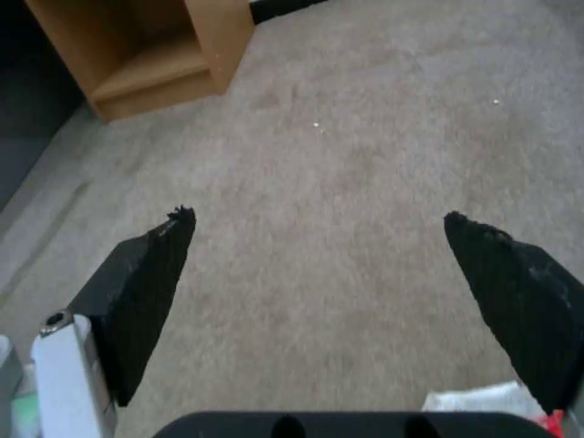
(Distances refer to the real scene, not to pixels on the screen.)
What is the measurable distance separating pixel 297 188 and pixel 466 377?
0.292 meters

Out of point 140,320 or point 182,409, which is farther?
point 182,409

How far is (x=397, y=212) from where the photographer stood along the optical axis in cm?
39.4

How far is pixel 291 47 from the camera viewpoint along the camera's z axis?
2.549 feet

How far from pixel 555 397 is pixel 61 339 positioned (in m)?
0.115

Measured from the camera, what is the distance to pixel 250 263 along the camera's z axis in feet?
1.374

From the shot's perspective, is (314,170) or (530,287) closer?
(530,287)

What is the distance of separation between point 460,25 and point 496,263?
656 millimetres

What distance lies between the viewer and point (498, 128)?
1.387 feet

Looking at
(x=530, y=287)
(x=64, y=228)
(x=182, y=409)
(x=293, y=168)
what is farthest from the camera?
(x=64, y=228)

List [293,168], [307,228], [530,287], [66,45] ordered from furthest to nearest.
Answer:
[66,45] > [293,168] > [307,228] > [530,287]

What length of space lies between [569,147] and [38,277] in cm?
84.5

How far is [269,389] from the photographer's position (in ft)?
1.039

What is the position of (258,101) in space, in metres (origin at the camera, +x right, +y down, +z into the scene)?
(-0.076, -0.199, 0.668)

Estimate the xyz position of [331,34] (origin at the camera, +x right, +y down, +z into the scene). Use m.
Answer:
(0.099, -0.349, 0.748)

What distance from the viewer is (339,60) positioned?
2.176 ft

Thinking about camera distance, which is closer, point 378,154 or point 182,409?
point 182,409

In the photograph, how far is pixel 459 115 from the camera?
1.508 feet

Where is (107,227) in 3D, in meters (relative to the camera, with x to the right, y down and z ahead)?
(-0.353, 0.012, 0.566)

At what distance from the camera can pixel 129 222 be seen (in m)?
0.556

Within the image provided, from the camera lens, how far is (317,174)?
18.92 inches

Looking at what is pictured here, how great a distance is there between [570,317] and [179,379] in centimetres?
36.8

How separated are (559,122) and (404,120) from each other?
19.9cm
